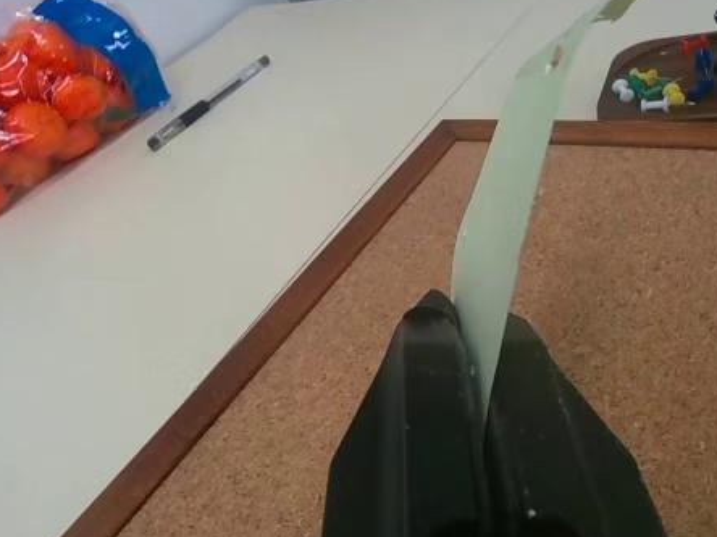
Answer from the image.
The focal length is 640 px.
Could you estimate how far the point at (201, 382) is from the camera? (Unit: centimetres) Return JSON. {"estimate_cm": 26.5}
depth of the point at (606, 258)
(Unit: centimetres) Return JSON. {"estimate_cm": 21.9}
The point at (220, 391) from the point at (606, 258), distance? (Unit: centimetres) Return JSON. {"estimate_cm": 14.6}
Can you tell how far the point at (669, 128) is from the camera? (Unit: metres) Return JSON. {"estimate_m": 0.263}
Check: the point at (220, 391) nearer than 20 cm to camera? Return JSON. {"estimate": false}
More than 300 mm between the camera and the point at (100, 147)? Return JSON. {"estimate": true}
